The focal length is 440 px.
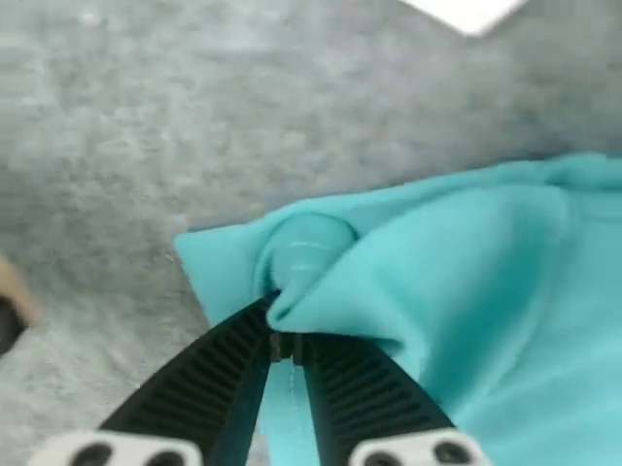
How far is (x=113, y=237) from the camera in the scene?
0.11 meters

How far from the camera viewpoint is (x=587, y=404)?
126 mm

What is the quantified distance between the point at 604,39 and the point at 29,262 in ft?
0.47

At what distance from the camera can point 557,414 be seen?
128 mm

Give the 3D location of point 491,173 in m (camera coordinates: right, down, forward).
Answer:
(0.038, -0.014, 0.098)

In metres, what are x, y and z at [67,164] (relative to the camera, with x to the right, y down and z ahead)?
(-0.058, -0.016, 0.101)

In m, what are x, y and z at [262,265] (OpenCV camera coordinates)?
(-0.014, 0.008, 0.109)

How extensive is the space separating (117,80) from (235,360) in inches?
2.58

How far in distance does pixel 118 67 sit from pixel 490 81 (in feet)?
0.25

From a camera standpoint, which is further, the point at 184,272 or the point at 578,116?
the point at 184,272

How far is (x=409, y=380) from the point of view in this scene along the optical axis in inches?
3.72

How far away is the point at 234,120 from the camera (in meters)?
0.10

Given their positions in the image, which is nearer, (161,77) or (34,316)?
(161,77)

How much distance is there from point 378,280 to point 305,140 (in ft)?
0.12

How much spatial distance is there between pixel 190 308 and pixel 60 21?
0.244 feet

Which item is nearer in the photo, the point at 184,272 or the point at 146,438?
the point at 146,438

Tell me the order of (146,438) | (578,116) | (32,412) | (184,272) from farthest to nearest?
(32,412)
(184,272)
(578,116)
(146,438)

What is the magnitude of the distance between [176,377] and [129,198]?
4.4cm

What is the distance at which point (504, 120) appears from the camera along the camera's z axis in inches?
3.77

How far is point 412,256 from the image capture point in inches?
4.10

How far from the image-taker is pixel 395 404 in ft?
0.29

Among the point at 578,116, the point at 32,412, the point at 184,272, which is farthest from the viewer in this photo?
the point at 32,412

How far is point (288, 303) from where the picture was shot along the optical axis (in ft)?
0.36
